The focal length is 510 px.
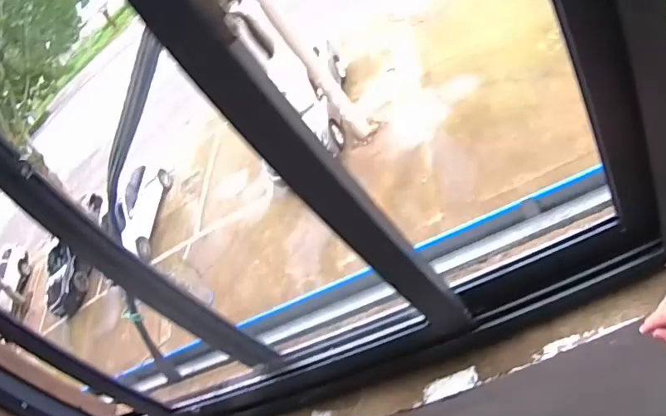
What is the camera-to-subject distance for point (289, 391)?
31.40 inches

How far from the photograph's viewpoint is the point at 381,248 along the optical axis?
1.765ft

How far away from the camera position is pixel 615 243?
603 millimetres

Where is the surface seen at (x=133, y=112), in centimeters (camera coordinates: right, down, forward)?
(-41.6, -18.0, 96.9)

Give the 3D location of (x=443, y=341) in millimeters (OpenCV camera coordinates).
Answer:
(153, 192, 709)

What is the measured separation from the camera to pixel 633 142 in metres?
0.434

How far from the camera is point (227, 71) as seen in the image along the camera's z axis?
1.252ft

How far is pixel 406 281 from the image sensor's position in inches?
23.02

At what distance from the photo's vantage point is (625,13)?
321mm

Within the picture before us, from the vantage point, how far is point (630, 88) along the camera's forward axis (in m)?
0.381

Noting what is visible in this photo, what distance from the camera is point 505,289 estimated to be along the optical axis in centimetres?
66.4

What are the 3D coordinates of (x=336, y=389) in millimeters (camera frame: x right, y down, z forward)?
(-6, 282, 775)
